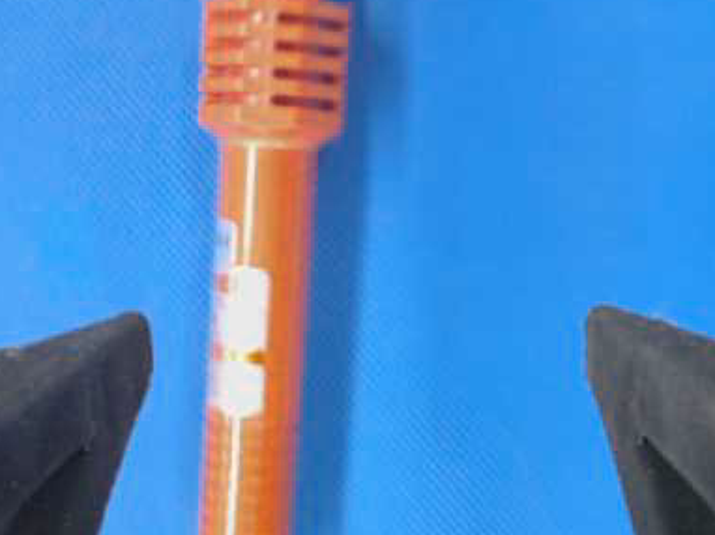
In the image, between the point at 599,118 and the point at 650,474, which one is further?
the point at 599,118

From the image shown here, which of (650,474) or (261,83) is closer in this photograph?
(650,474)

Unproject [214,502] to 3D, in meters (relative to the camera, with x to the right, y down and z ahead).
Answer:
(-0.024, 0.039, 0.204)

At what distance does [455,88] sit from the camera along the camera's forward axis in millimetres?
216

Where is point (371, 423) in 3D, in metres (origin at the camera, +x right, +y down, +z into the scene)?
(0.003, 0.029, 0.222)

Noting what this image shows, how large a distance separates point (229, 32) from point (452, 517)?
9.7 centimetres

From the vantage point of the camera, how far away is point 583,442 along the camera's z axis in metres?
0.221

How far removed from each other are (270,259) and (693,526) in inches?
3.50

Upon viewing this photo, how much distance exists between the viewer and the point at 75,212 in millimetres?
220

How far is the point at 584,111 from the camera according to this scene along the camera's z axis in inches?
8.50

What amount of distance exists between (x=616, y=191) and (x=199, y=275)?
0.077 m

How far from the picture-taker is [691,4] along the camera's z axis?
0.700 feet

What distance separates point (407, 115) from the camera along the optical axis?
21.7 centimetres

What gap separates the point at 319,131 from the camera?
0.633ft

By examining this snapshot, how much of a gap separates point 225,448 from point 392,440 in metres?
0.036

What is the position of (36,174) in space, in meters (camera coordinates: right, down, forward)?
(-0.058, -0.017, 0.220)

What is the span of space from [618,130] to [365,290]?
0.053 m

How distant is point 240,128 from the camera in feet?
0.624

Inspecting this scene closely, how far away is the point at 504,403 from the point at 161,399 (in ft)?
0.206

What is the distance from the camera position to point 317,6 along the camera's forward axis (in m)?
0.188
